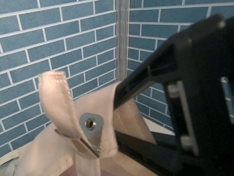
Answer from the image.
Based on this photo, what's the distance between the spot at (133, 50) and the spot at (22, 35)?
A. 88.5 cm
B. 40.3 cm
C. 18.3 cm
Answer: B.
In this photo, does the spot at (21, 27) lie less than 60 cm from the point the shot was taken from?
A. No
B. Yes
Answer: B.
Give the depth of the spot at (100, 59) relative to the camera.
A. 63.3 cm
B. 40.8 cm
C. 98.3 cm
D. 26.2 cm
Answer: A.
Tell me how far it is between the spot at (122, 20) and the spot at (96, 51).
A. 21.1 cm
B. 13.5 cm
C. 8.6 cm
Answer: B.
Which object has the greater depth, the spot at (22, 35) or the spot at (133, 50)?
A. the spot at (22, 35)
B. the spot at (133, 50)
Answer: B.
